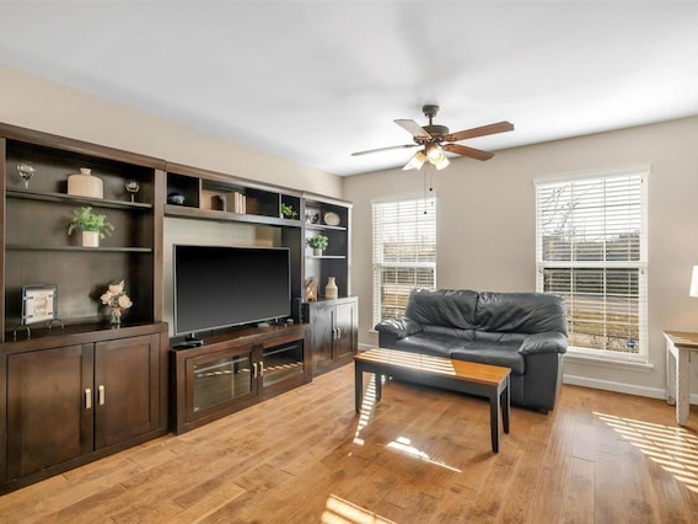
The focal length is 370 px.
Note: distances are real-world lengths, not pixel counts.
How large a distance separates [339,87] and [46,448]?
315cm

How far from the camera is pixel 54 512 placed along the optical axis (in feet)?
6.57

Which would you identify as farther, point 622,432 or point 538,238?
point 538,238

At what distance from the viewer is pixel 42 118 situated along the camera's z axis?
2.68 m

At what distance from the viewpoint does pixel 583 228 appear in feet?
13.2

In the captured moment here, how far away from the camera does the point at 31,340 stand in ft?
7.37

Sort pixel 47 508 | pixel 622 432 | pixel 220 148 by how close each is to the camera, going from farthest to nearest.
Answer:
1. pixel 220 148
2. pixel 622 432
3. pixel 47 508

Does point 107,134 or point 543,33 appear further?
point 107,134

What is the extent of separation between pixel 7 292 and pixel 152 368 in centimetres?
106

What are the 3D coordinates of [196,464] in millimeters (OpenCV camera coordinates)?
(-1036, 1367, 2481)

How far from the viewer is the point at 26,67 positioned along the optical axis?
2520 mm

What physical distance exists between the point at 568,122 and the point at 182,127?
12.3 feet

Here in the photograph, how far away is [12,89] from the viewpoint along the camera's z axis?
2544mm

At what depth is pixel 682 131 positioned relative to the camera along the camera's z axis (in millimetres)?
3513

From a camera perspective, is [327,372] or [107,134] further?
[327,372]

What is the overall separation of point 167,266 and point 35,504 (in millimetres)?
1915

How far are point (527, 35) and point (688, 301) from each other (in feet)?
10.0

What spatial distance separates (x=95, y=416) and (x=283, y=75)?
2.71 meters

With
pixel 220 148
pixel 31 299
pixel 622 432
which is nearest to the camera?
pixel 31 299

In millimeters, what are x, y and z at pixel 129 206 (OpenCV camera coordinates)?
(-1713, -436, 2859)

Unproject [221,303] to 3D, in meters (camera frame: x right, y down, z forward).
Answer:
(-1.19, 0.39, 3.44)

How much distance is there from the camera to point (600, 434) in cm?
288

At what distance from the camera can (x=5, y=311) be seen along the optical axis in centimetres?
245
